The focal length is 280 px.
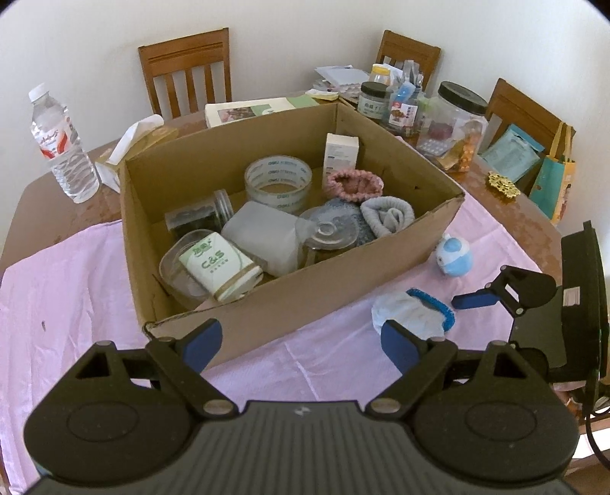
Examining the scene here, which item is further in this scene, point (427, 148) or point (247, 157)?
point (427, 148)

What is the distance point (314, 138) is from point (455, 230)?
235mm

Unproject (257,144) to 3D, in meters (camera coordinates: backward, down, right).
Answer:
(-0.335, -0.138, -0.052)

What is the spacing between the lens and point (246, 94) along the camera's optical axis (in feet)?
3.93

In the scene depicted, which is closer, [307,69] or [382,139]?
[382,139]

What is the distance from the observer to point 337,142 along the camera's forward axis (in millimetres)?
326

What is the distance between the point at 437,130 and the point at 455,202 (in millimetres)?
271

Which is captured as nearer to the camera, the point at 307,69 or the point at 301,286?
the point at 301,286

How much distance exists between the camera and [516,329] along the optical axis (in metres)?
0.17

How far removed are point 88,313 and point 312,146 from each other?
1.191 feet

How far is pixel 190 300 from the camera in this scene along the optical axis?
23.7cm

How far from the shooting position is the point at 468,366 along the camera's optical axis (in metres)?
0.08

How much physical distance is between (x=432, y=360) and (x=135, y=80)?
1.35 meters

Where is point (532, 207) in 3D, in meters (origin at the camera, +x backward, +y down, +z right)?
(-0.412, -0.093, 0.460)

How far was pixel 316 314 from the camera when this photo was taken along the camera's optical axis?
25.1 centimetres

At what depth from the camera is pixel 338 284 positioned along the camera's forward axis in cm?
21.9

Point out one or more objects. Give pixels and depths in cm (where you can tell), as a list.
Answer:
- white carton (340, 152): 33.5 cm
- tissue box (134, 141): 36.3 cm
- tissue pack (219, 267): 22.8 cm
- open cardboard box (305, 301): 21.2 cm
- teal bag (553, 183)
- pink scrunchie (355, 183): 30.8 cm

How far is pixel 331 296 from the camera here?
230 millimetres
